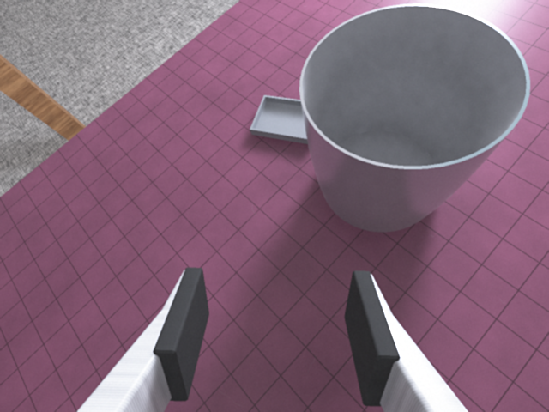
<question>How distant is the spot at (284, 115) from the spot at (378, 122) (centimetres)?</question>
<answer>11.0 cm.</answer>
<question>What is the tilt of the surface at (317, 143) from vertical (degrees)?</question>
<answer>1 deg.</answer>
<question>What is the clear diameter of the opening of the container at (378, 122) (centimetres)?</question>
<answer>13.0 cm.</answer>
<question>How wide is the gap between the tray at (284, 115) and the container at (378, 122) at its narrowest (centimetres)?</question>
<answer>2.1 cm.</answer>
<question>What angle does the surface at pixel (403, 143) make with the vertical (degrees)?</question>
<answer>90 deg.</answer>
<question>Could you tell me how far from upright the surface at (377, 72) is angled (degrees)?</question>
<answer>2 deg.</answer>
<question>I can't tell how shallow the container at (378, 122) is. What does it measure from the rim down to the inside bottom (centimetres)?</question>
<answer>13.3 cm.</answer>
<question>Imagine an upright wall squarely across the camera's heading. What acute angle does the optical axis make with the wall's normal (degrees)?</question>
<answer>65 deg.</answer>
